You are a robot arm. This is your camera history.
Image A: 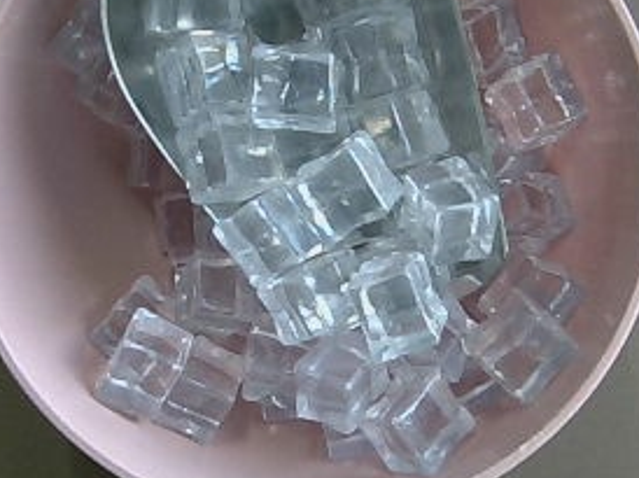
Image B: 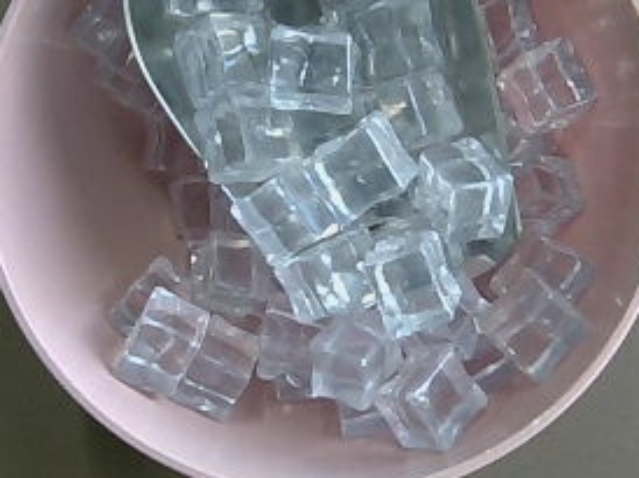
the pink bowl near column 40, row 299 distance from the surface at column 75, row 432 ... 4 inches
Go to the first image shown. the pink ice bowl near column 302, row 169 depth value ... 12 inches
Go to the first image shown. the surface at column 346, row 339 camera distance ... 12 inches
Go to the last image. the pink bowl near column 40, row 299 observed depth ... 13 inches
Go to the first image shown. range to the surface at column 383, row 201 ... 12 inches
